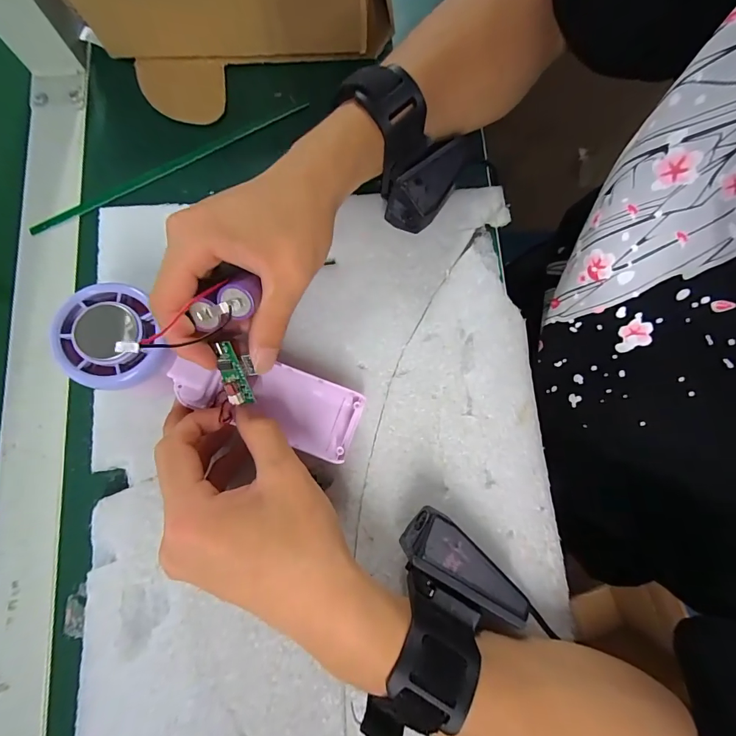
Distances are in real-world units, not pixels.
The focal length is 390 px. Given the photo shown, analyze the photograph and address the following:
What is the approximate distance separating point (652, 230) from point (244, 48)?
0.311m

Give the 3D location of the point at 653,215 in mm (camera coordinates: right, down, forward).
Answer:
(149, -80, 205)

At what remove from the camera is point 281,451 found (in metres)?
0.202

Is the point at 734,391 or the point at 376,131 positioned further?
the point at 376,131

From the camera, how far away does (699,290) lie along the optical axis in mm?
198

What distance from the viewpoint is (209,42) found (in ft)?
0.957

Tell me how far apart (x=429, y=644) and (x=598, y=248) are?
0.741 feet

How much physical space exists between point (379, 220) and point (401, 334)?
84 mm

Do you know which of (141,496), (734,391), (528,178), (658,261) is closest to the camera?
(734,391)

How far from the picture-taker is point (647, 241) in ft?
0.693

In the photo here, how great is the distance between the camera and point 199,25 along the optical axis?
28.0cm

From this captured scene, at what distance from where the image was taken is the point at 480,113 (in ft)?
0.900

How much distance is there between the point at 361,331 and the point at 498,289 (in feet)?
0.320

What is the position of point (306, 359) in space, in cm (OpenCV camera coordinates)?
(-4.0, -0.5, 25.7)

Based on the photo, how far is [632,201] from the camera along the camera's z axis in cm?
20.8

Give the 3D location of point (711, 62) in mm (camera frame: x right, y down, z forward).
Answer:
(149, -132, 170)

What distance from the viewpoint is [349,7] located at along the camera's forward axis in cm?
27.6

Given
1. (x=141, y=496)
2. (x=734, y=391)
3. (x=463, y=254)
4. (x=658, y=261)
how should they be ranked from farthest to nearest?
(x=463, y=254) → (x=141, y=496) → (x=658, y=261) → (x=734, y=391)

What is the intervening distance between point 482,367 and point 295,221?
14.6 cm

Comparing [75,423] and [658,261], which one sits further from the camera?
[75,423]

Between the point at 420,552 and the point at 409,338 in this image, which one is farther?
the point at 409,338

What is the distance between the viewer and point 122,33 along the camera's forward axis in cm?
28.3

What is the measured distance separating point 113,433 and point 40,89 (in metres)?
0.273
